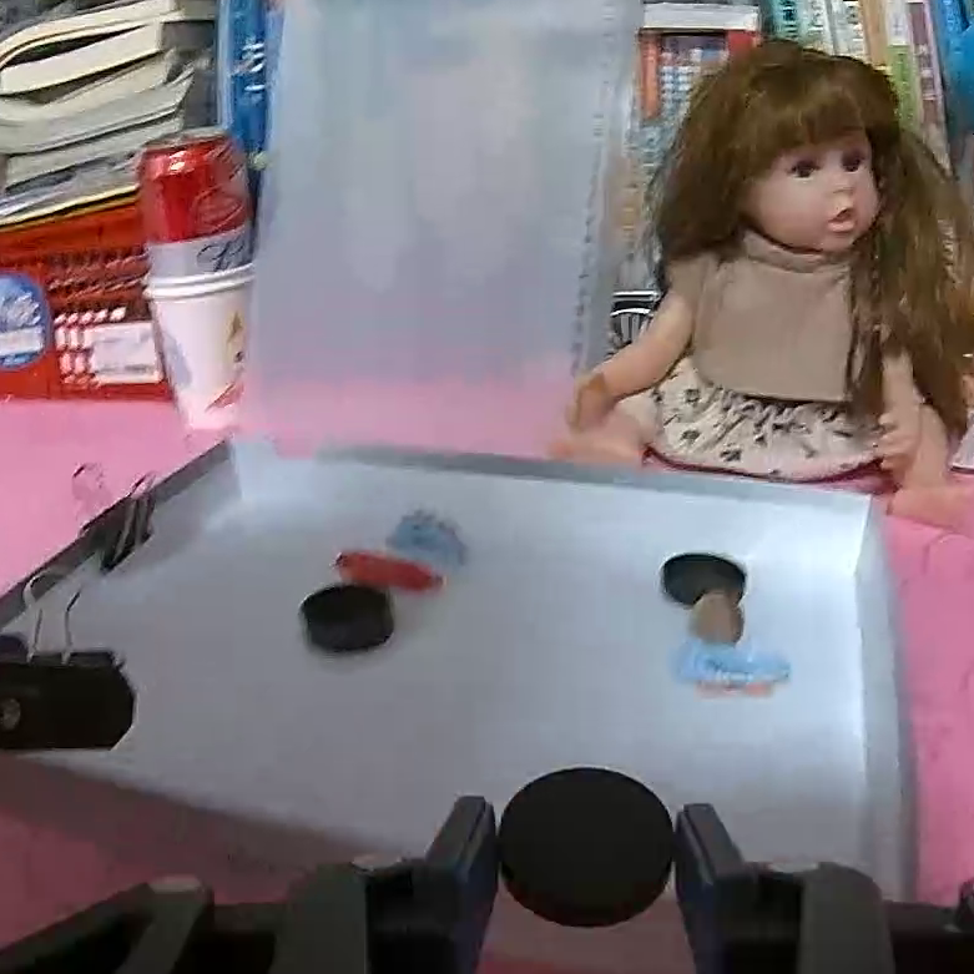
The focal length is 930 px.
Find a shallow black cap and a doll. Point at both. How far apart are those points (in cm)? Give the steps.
Shallow black cap: at (347, 617), depth ≈ 32.3 cm
Doll: at (812, 331), depth ≈ 44.3 cm
Gap in the image plane ≈ 24.3 cm
Depth gap = 44.3 - 32.3 = 12.0 cm
Total distance = √(gap in the image plane² + depth gap²) = √(24.3² + 12.0²) = 27.1 cm
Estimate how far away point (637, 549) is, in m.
0.385
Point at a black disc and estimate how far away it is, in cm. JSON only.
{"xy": [583, 842], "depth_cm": 12.4}
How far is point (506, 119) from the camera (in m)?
0.472
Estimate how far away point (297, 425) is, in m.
0.524
